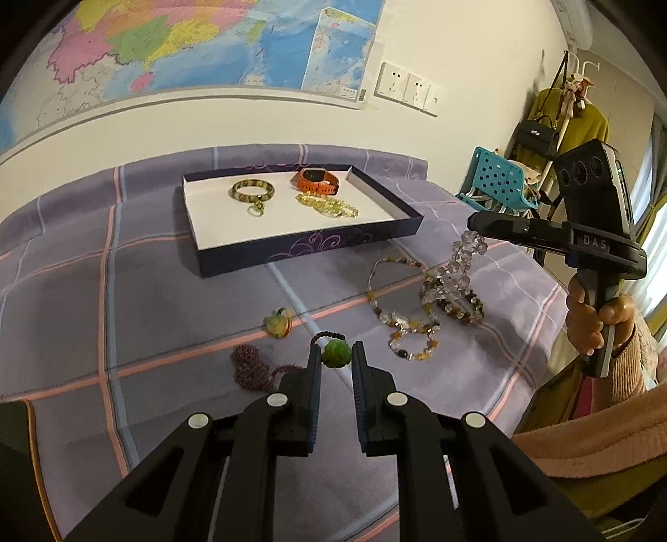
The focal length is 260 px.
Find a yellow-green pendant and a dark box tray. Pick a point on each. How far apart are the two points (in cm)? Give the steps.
Yellow-green pendant: pixel (278, 323), depth ≈ 19.5 cm
Dark box tray: pixel (292, 246), depth ≈ 24.7 cm
Offset across the image ≈ 6.9 cm
Depth offset = 24.7 - 19.5 = 5.2 cm
Total distance = √(offset across the image² + depth offset²) = √(6.9² + 5.2²) = 8.6 cm
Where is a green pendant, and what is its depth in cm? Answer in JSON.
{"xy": [336, 352], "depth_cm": 12.3}
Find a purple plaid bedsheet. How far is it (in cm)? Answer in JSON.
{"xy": [146, 292], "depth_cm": 18.0}
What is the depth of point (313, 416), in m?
0.076
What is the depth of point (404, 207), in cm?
36.7
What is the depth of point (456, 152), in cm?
73.2
